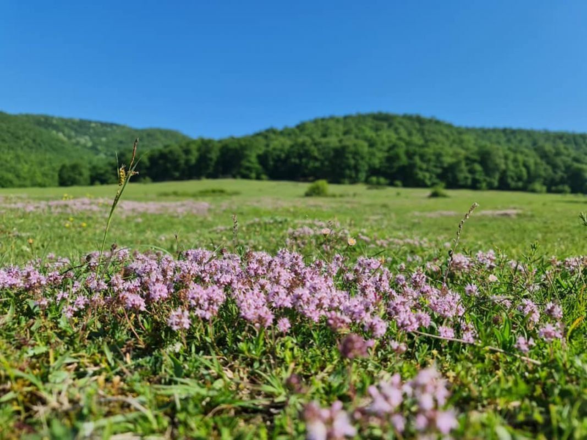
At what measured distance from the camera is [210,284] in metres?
2.88

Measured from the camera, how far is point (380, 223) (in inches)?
684

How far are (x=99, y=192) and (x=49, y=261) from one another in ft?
154

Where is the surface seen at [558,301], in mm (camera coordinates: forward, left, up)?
(2729, -1953, -599)

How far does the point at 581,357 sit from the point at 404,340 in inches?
38.8

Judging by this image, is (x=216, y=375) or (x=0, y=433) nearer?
(x=0, y=433)

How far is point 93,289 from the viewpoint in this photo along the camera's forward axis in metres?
2.72

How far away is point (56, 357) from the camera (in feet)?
6.98

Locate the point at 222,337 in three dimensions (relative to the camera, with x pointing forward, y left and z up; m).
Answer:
(2.48, 0.48, -0.79)

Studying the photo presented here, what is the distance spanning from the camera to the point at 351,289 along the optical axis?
309 cm

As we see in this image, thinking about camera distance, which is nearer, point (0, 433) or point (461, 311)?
point (0, 433)

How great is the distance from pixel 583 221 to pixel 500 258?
0.96m

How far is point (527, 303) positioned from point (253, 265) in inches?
83.3

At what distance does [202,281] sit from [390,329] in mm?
1480

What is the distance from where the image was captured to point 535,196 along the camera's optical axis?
69688 mm

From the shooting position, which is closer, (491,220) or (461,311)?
(461,311)

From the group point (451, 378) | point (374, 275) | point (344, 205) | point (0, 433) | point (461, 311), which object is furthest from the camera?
point (344, 205)

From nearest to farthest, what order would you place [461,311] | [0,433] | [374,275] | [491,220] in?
[0,433], [461,311], [374,275], [491,220]

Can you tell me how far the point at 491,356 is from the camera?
2.23 metres

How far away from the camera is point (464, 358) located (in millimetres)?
2246

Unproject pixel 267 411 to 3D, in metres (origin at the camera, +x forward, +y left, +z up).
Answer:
(1.89, 0.13, -0.98)

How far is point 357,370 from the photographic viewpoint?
2113mm

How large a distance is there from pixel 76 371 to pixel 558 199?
65.6m
